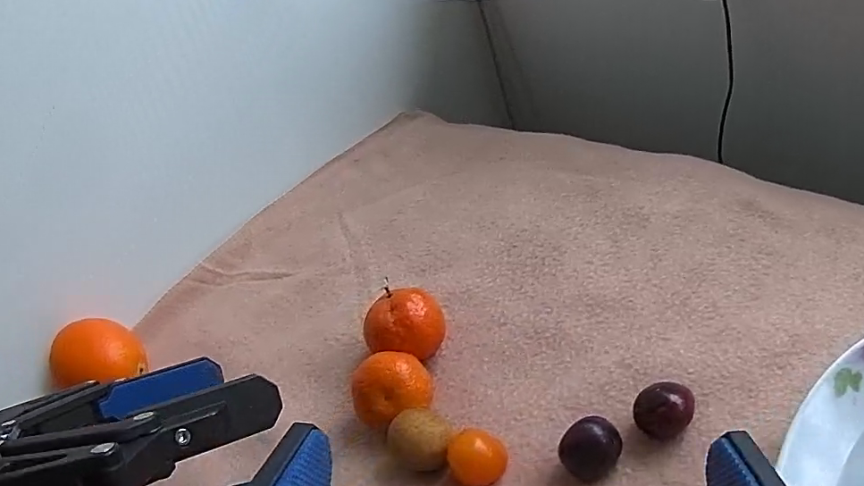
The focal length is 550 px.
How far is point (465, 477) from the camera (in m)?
0.203
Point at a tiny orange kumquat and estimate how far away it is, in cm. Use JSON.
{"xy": [477, 456], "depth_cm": 20.3}
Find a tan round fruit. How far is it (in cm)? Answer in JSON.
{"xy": [419, 438], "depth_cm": 21.3}
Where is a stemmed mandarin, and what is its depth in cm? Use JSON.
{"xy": [404, 322], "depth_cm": 25.5}
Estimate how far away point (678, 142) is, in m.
0.489
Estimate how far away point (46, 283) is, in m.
0.276
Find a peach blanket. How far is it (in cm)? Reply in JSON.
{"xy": [599, 222], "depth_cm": 31.4}
